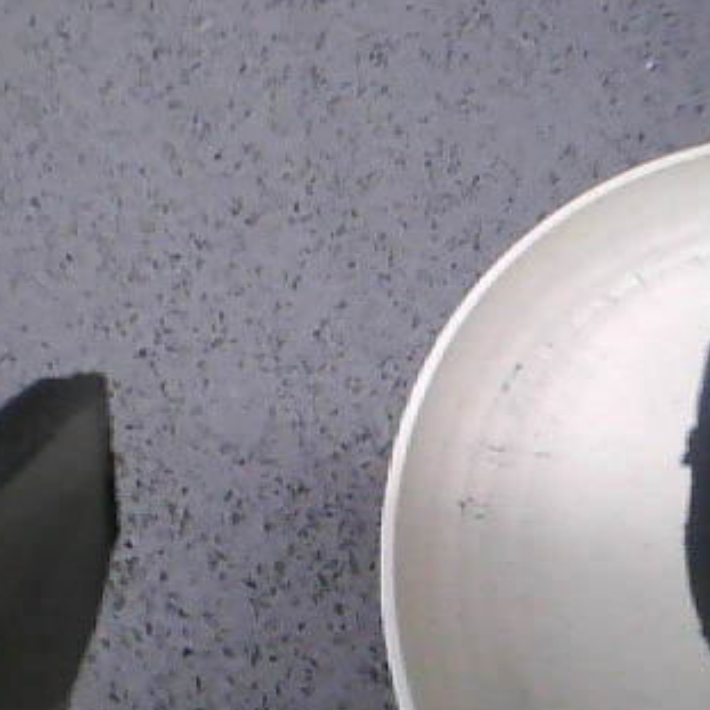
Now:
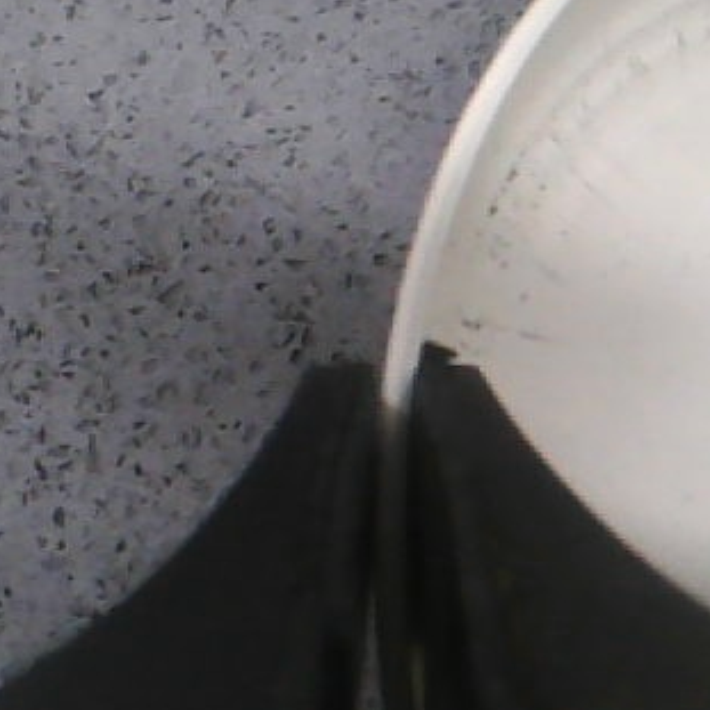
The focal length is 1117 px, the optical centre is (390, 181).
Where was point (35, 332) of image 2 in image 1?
[301, 497]
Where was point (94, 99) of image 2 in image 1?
[314, 342]
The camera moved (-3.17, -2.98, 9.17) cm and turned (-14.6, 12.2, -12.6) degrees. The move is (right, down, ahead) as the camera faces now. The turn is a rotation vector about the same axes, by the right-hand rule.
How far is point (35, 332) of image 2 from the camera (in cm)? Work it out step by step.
In image 1: (301, 497)
Lens distortion: small
Without the rotation = (301, 497) rotated by (14.6, -12.2, 12.6) degrees = (25, 159)
Disparity in y = 159 - 332 = -173 px
Pixels from centre = 159 - 181 = -22 px
Depth = (focal length × move down - pixels from centre × move ahead) / disparity = (1117 × (-2.98) - (-22) × 9.17) / (-173) = (-3328.66 - (-201.74)) / (-173) = -3126.92 / (-173) = 18.1 cm
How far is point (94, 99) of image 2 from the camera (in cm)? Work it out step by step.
In image 1: (314, 342)
Lens distortion: small
Without the rotation = (314, 342) rotated by (14.6, -12.2, 12.6) degrees = (66, 9)
Disparity in y = 9 - 99 = -90 px
Pixels from centre = 9 - 181 = -172 px
Depth = (focal length × move down - pixels from centre × move ahead) / disparity = (1117 × (-2.98) - (-172) × 9.17) / (-90) = (-3328.66 - (-1577.24)) / (-90) = -1751.42 / (-90) = 19.5 cm
